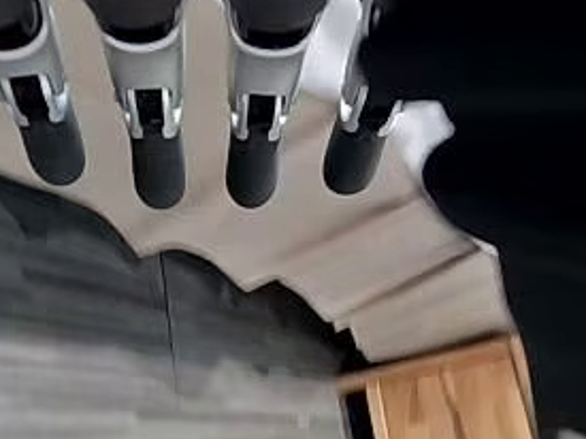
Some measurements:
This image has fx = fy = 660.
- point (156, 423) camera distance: 90.7 cm
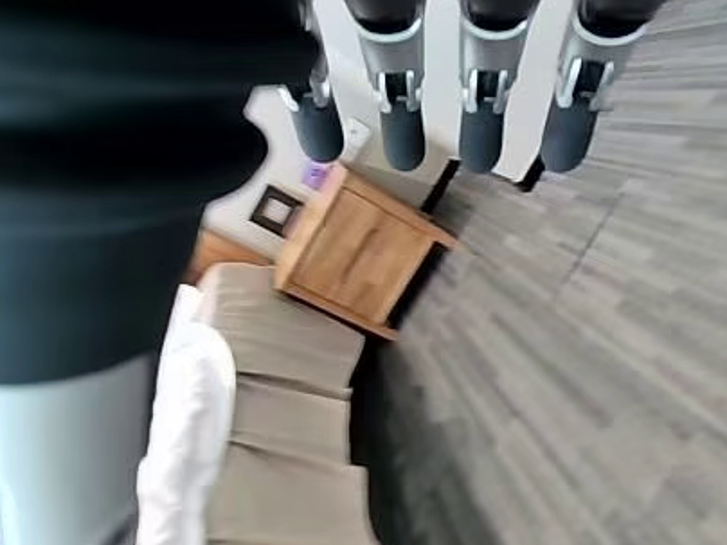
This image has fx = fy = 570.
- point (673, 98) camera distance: 109.3 cm
